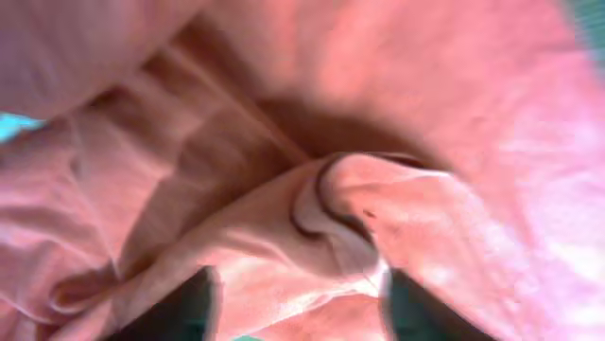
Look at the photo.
What's the distance from my viewpoint to the point at 529,133? (Unit: cm)
Answer:
That's 12.7cm.
How far is the point at 477,236 from me, looking through this camera? (Unit: cm)
Answer:
Roughly 14.3cm from the viewpoint.
Work out whether the point at 519,188 or the point at 105,282 is the more distant one.
Answer:
The point at 105,282 is farther.
From this vantage point, how far off is the point at 129,73? (Unit: cm)
Answer:
I'd say 13.3cm.
distance from camera to the point at 488,158? (Unit: cm)
Answer:
The depth is 13.2cm.
Tell me the distance from the viewpoint to the point at 377,206. (Unit: cm)
Answer:
Roughly 13.9cm from the viewpoint.
